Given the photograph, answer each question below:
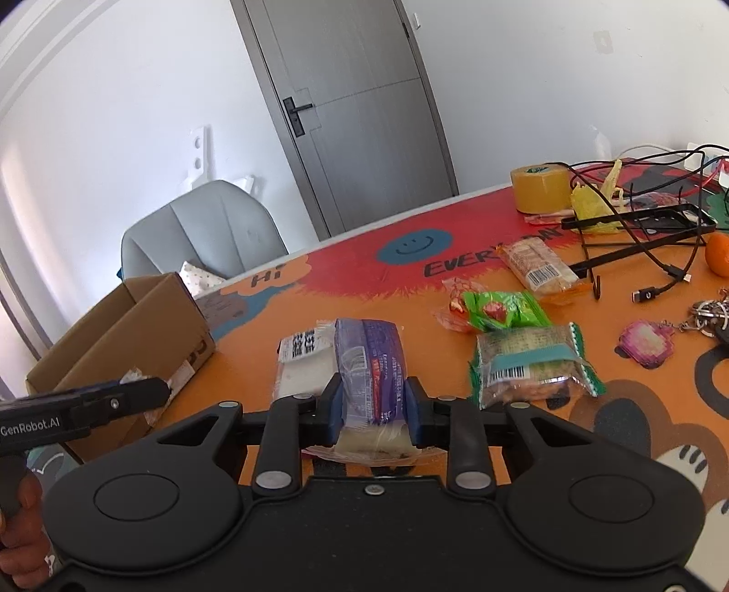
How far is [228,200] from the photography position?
903mm

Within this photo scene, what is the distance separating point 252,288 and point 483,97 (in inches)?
47.19

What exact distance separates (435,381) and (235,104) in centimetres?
188.9

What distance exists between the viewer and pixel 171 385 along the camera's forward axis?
28.7cm

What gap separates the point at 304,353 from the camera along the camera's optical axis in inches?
9.83

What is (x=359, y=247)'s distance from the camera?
18.37 inches

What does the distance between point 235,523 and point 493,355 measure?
0.614 feet

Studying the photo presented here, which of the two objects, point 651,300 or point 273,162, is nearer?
point 651,300

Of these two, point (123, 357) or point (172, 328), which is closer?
point (123, 357)

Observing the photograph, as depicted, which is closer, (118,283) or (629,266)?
(629,266)

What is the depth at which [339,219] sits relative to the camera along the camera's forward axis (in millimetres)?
1943

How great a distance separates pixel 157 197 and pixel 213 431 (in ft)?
7.016

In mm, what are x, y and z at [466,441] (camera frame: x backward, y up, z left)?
(-72, -33, -21)

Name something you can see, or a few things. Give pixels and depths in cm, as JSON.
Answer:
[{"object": "green packet", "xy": [504, 312], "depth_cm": 22.3}, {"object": "cracker pack", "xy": [538, 267], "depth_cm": 25.7}, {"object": "long purple-wrapped snack", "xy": [370, 364], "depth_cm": 13.1}, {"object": "green-edged peanut bar", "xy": [531, 369], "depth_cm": 18.0}, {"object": "white rice-cake packet", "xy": [303, 364], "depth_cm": 24.4}]

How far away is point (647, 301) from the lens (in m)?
0.210

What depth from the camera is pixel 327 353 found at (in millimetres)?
245

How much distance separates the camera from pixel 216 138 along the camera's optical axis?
1.588m

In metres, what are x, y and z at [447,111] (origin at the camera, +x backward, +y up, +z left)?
(-1.567, 0.991, -0.378)
